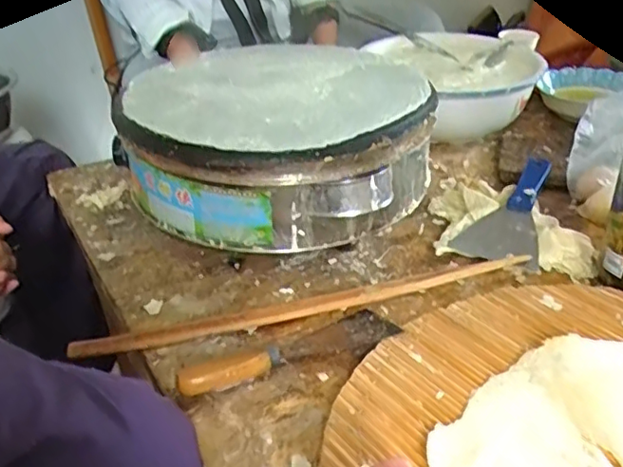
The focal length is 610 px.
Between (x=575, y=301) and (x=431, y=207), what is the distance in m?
0.243

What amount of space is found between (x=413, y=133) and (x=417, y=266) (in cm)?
14.6

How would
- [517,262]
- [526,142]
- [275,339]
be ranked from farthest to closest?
1. [526,142]
2. [517,262]
3. [275,339]

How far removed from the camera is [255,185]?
0.618m

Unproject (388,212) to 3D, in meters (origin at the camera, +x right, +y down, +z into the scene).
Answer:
(0.088, -0.024, 0.694)

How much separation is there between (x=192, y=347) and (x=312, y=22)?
88.6 centimetres

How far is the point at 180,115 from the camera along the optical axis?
0.655 meters

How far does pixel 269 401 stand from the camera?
514 mm

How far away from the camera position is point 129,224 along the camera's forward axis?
75.1cm

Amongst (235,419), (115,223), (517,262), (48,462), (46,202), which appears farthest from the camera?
(46,202)

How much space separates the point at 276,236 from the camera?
0.656m

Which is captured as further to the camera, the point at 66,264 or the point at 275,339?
the point at 66,264

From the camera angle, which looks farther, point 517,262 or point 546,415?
point 517,262

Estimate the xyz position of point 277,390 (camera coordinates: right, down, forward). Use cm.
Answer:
(-2.9, 13.5, 52.4)

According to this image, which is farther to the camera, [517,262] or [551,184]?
[551,184]

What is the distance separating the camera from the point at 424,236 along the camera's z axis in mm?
737

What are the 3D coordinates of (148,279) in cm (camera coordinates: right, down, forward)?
(-17.8, 5.0, 66.8)

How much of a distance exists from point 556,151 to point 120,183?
2.086ft

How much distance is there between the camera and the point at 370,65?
0.784 meters

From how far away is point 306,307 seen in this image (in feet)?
2.015

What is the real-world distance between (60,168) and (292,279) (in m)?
0.405

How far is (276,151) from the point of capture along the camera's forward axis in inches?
23.43

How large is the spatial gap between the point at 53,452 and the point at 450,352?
322 millimetres
